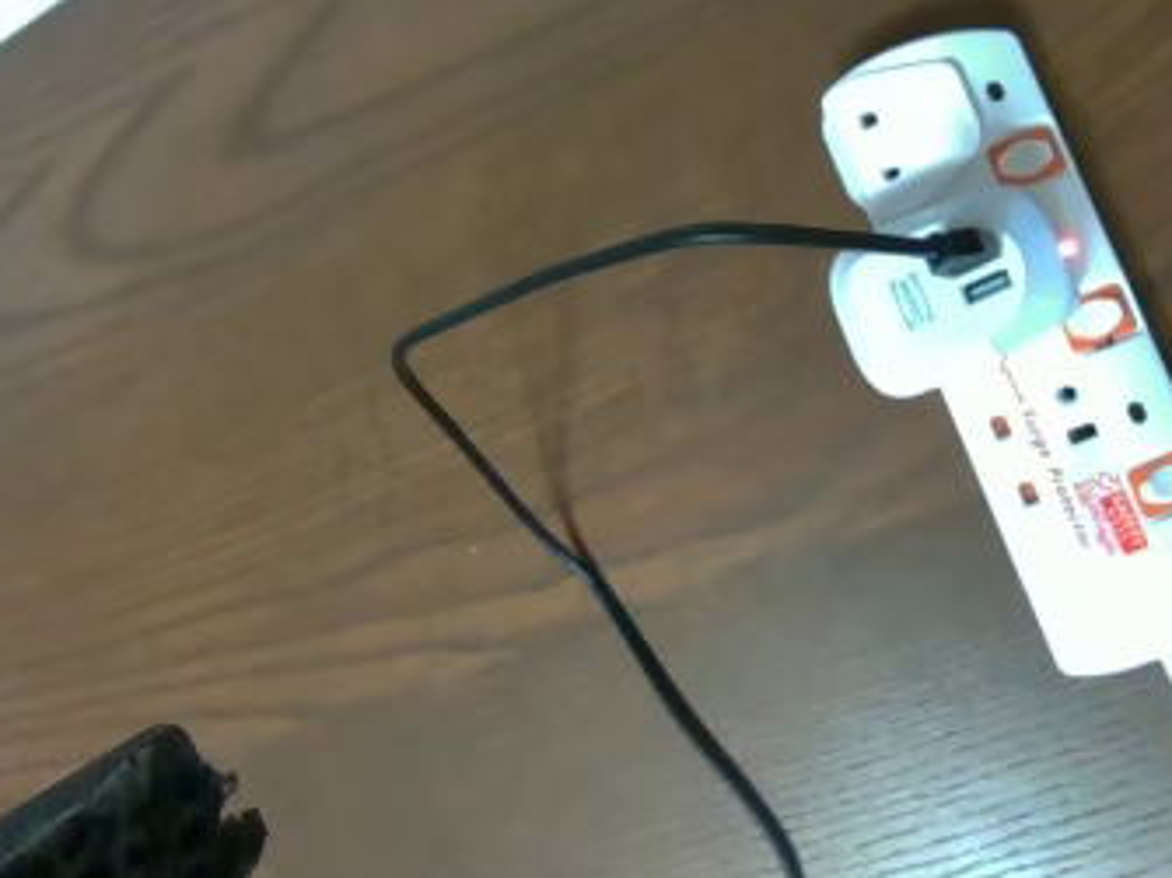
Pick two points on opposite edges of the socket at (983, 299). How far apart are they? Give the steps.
Real size ≈ 20.4 cm
Opposite edges: (875, 60), (1146, 660)
Size in pixels = √((1146 − 875)² + (660 − 60)²) = 658 px
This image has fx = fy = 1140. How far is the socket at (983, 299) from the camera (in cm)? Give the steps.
Depth = focal length × real size / size in pixels = 1140 × 20.4 / 658 = 35.3 cm
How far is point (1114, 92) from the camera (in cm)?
36.6
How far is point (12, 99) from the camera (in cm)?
53.2
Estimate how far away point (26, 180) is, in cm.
53.0
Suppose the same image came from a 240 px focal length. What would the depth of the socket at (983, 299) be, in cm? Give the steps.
Depth = focal length × real size / size in pixels = 240 × 20.4 / 658 = 7.4 cm
